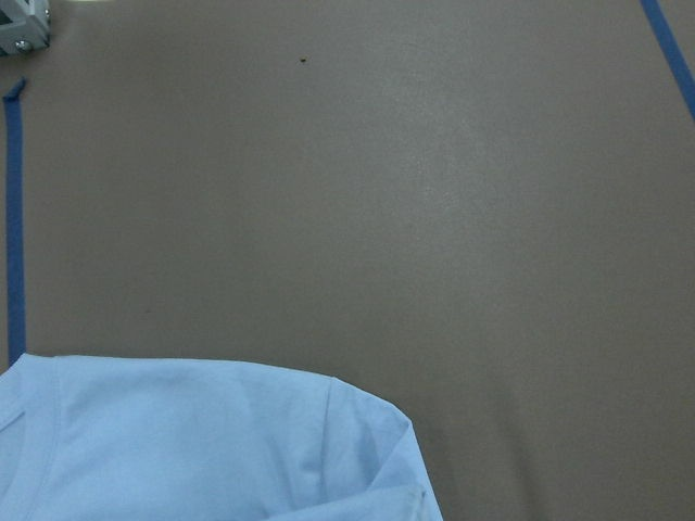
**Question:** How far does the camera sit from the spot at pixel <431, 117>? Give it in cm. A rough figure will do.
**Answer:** Approximately 30 cm

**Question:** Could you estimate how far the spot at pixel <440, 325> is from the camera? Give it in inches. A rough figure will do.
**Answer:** Approximately 10 in

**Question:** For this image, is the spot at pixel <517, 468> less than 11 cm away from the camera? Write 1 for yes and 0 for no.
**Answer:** 0

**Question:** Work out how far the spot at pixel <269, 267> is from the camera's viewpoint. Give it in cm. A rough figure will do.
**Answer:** Approximately 28 cm

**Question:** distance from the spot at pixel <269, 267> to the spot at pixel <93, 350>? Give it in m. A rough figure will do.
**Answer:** Approximately 0.10 m

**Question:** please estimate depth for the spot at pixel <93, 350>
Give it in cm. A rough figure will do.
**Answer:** Approximately 27 cm

